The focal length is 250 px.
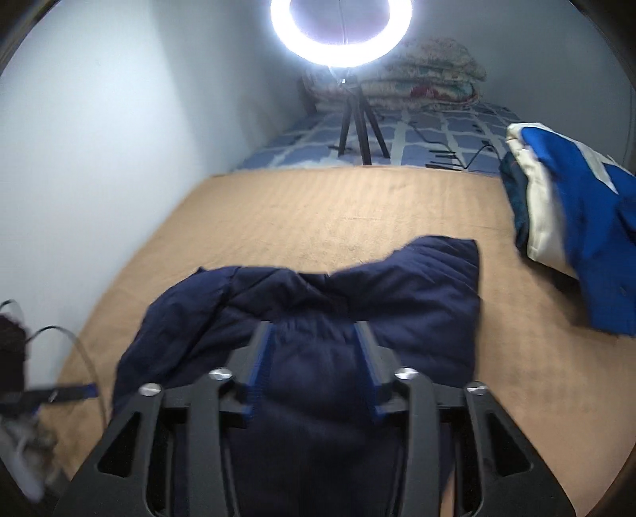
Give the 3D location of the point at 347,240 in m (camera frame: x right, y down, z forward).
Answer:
(0.048, -0.034, 0.328)

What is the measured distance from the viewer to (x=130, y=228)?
16.44 inches

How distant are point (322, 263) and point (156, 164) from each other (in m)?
0.450

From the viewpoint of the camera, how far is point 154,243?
450 millimetres

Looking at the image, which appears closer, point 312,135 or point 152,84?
point 152,84

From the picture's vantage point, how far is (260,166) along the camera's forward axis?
0.628 m

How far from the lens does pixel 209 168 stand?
59.1 centimetres

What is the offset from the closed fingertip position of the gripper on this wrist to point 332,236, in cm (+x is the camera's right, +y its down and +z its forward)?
(2.7, -7.6, 21.1)

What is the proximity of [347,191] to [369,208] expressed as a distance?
65 mm

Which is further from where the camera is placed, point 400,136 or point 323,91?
point 323,91

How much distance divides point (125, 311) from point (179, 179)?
0.342 metres

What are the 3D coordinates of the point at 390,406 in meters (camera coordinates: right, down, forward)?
(0.024, 0.042, 0.062)

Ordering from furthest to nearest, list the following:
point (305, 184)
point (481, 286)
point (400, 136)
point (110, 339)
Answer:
point (400, 136) → point (305, 184) → point (110, 339) → point (481, 286)

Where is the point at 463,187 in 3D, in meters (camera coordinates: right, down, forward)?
(0.264, -0.136, 0.353)

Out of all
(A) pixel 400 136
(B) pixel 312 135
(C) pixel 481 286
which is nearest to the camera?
(C) pixel 481 286

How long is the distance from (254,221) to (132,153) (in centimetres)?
32.7

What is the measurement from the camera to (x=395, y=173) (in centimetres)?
42.2

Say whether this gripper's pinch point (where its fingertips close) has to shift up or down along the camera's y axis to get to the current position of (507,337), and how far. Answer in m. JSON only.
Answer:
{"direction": "down", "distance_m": 0.036}

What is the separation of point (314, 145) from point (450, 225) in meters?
0.481

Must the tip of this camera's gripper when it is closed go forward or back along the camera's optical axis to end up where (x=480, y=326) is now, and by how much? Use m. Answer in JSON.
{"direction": "forward", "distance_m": 0.070}

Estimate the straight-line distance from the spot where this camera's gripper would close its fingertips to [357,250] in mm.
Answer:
199

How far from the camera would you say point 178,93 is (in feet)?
1.397

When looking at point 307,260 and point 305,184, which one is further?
point 305,184

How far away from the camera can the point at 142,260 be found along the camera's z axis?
0.418 meters

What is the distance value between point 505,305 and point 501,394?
100mm

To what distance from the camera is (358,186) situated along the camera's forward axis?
41.6 cm

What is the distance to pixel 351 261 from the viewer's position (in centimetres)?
30.0
